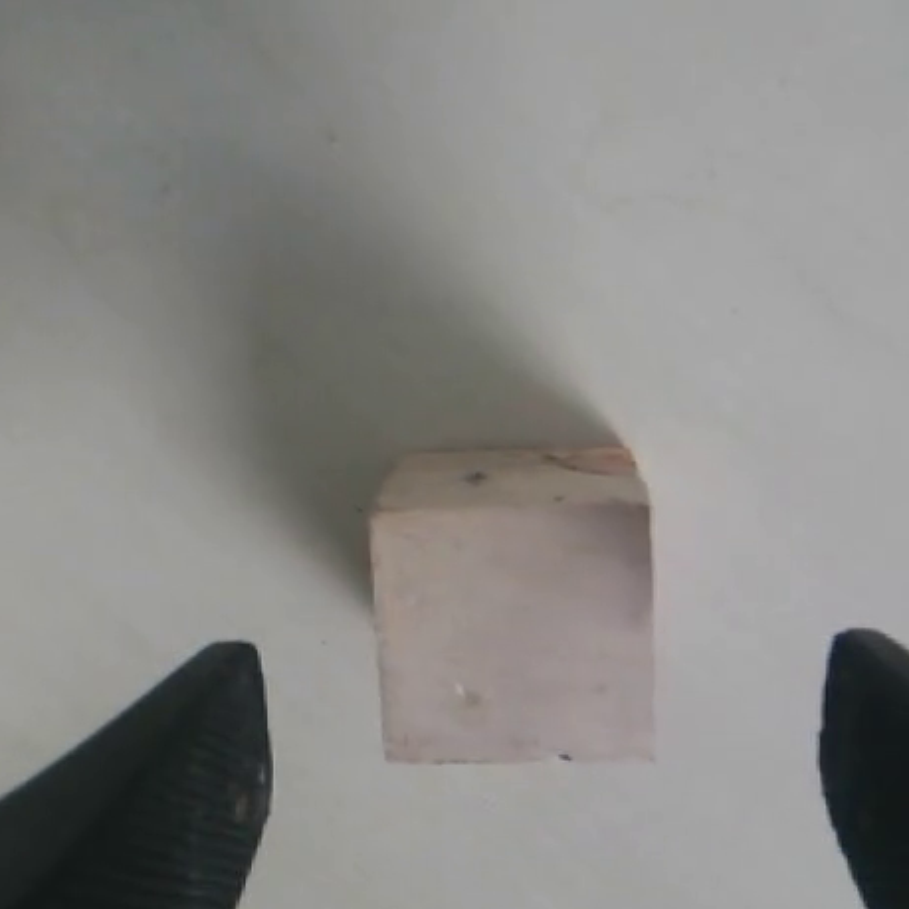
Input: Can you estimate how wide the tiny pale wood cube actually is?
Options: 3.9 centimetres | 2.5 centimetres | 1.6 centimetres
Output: 3.9 centimetres
